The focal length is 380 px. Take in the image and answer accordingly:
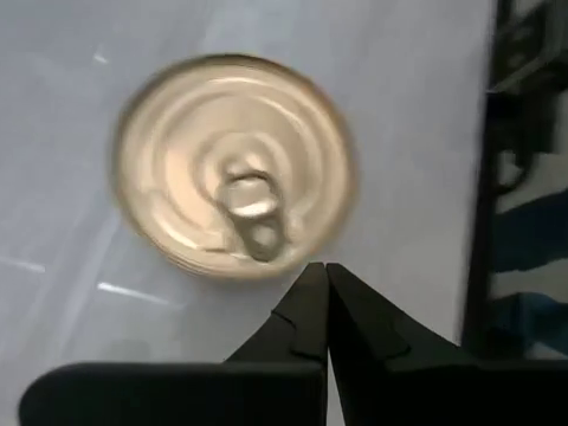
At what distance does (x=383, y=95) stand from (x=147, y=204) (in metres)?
0.145

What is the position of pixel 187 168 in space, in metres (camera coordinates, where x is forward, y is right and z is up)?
(0.133, -0.033, 0.015)

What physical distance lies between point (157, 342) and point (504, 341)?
0.162 metres

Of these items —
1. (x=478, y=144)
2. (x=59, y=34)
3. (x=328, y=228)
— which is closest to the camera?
(x=328, y=228)

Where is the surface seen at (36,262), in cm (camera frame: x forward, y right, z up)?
(15.5, -10.1, -2.0)

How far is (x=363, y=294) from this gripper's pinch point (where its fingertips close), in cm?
2.8

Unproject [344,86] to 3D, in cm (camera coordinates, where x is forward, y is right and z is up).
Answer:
(20.8, 3.3, 6.8)

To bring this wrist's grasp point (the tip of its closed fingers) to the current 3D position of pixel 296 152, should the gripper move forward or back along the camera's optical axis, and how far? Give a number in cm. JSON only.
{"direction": "forward", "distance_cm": 3.3}

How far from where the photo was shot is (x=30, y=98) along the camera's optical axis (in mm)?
172

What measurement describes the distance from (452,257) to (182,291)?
0.132 m

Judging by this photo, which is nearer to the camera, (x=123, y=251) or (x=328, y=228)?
(x=328, y=228)

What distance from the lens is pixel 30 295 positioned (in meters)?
0.151

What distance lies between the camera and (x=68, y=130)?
17.2cm

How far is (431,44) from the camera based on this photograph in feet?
0.748

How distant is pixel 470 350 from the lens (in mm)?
179

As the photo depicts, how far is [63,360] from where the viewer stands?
14.8cm

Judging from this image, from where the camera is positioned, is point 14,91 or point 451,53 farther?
point 451,53

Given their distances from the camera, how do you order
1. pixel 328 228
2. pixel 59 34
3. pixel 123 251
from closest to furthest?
pixel 328 228, pixel 123 251, pixel 59 34

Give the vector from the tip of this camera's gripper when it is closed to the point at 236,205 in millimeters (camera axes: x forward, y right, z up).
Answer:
(24, -27, 23)

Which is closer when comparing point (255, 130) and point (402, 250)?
point (255, 130)

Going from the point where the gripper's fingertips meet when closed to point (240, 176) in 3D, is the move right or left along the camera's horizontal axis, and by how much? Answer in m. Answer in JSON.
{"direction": "left", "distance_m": 0.026}

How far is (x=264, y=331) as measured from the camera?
66mm

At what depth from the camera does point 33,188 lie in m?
0.162

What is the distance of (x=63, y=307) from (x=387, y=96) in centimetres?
18.7

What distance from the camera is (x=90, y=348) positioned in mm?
151

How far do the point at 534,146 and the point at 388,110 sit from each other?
75mm

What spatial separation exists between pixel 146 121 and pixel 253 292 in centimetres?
8.3
